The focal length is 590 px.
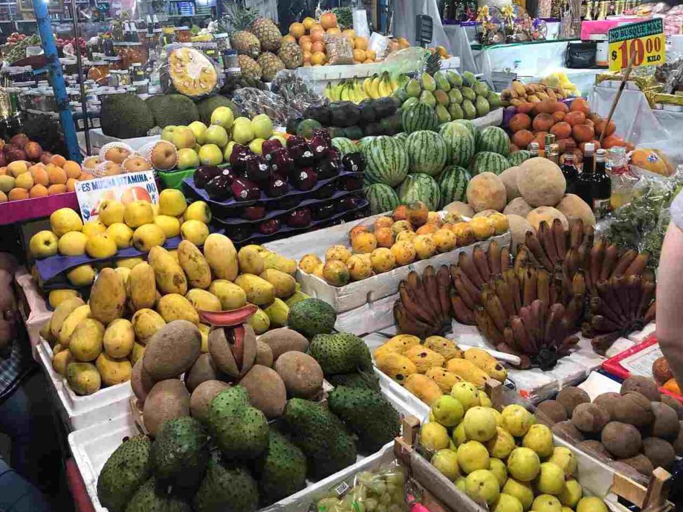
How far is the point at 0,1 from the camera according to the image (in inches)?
226

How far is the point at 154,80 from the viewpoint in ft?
14.4

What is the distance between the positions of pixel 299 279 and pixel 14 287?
1.37 metres

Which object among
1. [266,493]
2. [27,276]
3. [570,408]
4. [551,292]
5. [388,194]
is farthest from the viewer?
[388,194]

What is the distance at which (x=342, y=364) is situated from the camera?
5.78ft

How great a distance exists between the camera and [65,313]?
212 cm

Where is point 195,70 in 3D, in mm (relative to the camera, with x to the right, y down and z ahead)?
(-1010, -1278, 4105)

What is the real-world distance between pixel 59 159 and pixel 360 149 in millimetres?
1608

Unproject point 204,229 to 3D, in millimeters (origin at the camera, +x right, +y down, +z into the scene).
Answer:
(-587, -112, 2551)

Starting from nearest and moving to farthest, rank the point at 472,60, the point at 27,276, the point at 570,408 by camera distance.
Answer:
the point at 570,408, the point at 27,276, the point at 472,60

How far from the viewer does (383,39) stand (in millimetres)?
5731

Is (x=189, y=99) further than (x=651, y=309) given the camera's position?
Yes

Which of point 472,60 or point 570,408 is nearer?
point 570,408

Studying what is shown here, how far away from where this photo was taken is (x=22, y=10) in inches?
238

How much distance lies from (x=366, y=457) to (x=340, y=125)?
2555 millimetres

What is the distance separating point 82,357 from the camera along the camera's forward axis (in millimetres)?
1887

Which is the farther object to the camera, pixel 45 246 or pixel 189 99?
pixel 189 99

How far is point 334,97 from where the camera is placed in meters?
4.94

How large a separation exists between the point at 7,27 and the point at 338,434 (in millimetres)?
5850

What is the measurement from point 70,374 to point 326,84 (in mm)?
3837

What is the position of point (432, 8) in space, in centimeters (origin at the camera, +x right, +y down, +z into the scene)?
(110, -300, 715)

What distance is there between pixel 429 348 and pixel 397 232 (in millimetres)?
781

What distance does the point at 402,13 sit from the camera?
7.78 meters
